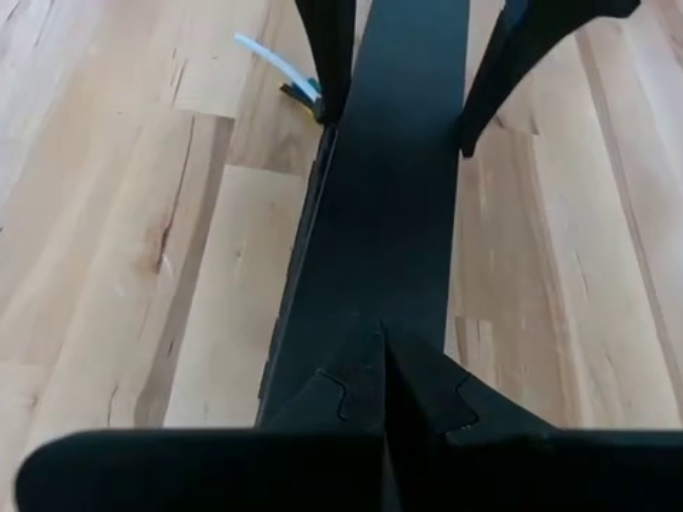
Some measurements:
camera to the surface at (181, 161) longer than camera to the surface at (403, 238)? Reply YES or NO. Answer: YES.
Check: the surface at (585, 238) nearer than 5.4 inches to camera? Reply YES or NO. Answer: NO.
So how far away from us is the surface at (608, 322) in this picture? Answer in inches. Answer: 8.8
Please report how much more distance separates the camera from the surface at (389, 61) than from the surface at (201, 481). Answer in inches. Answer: 6.3
